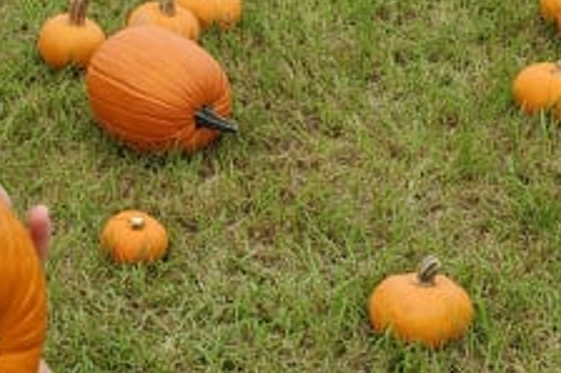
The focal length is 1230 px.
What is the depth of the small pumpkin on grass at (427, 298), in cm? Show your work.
Opposite edges: (366, 308), (475, 308)
True span: about 30.9 cm
Apparent span = 475 - 366 = 109 px
Distance = focal length * true span / apparent span = 1230 * 30.9 / 109 = 348.7 cm
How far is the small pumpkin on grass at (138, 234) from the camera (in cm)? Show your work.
Opposite edges: (99, 237), (169, 237)
True span: about 21.8 cm
Apparent span = 169 - 99 = 70 px
Distance = focal length * true span / apparent span = 1230 * 21.8 / 70 = 383.1 cm
